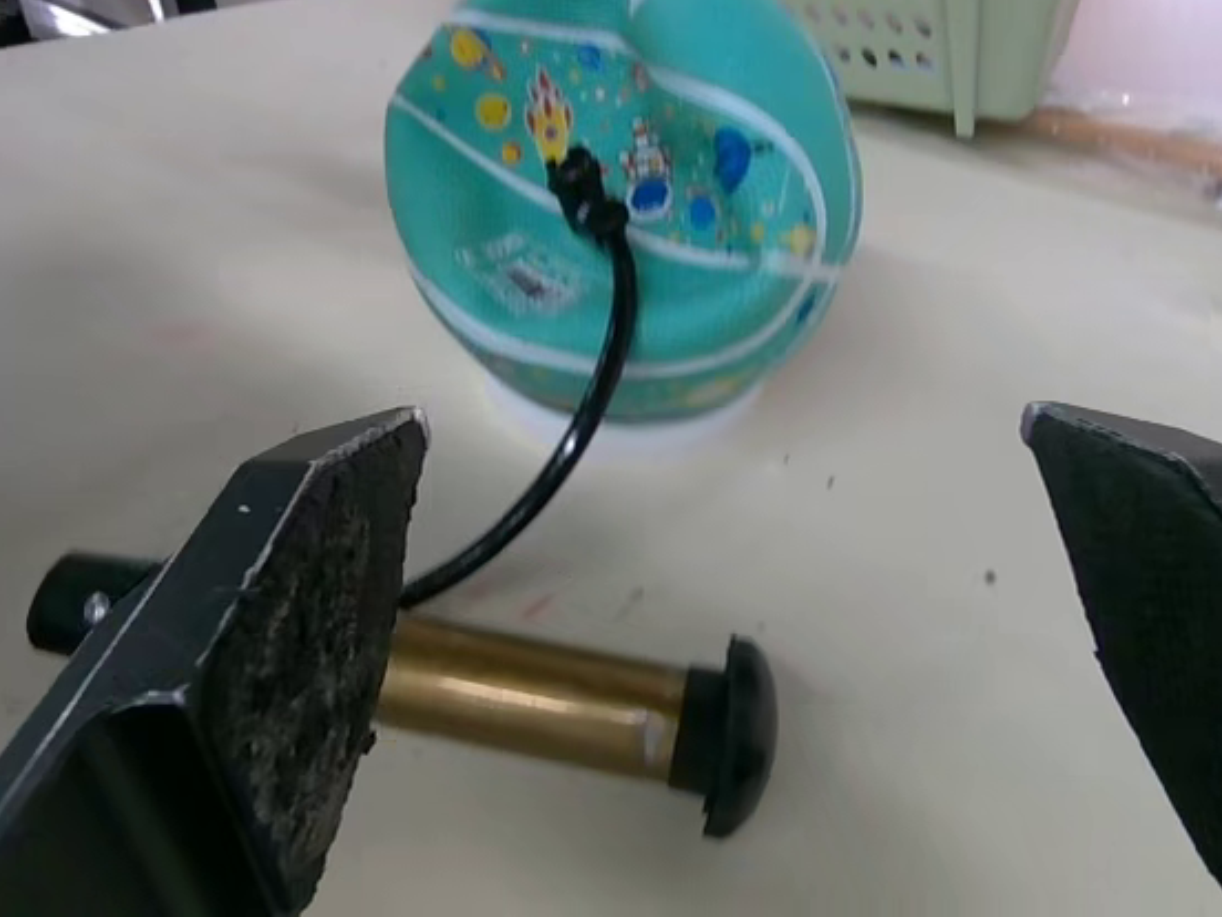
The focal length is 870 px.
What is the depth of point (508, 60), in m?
0.312
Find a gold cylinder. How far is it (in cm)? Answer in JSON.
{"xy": [514, 694], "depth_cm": 21.1}
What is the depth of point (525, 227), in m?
0.312
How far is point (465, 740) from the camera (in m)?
0.213
